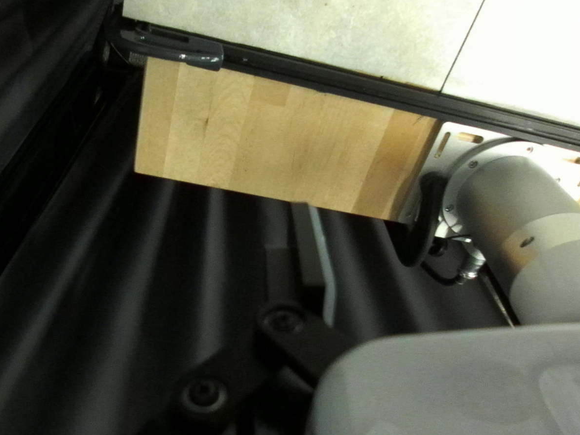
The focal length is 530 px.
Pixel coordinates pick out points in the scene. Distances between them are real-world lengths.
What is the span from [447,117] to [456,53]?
0.192 ft

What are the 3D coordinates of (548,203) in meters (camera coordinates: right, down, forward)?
(0.216, -0.012, 0.469)

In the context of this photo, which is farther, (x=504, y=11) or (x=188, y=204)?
(x=188, y=204)

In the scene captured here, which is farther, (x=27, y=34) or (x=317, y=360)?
(x=27, y=34)

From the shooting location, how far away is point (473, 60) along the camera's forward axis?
0.51 meters

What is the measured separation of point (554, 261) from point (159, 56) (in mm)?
358

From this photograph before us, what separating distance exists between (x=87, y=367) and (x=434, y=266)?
1.403 feet

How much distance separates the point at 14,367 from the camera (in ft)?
1.85

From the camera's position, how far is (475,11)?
19.07 inches

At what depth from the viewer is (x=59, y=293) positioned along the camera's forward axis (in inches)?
26.25

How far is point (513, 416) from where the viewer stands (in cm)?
7.1

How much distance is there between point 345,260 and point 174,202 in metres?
0.30

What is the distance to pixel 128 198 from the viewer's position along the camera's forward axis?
86.8 centimetres

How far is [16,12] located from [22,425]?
49.0cm

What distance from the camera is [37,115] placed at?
0.96m

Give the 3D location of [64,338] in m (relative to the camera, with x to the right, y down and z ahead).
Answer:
(-0.273, 0.147, 0.612)

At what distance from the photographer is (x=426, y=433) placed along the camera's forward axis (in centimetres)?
6.9

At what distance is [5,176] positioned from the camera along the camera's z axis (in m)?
0.82

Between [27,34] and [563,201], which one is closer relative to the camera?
[563,201]

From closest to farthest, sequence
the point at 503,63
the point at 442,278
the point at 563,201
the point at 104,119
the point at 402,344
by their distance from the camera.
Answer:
the point at 402,344 → the point at 563,201 → the point at 503,63 → the point at 442,278 → the point at 104,119

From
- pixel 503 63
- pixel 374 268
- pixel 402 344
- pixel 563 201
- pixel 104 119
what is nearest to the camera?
pixel 402 344

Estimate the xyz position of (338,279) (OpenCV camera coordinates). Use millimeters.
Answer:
(71, 94, 804)

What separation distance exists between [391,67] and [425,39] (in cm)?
3.7
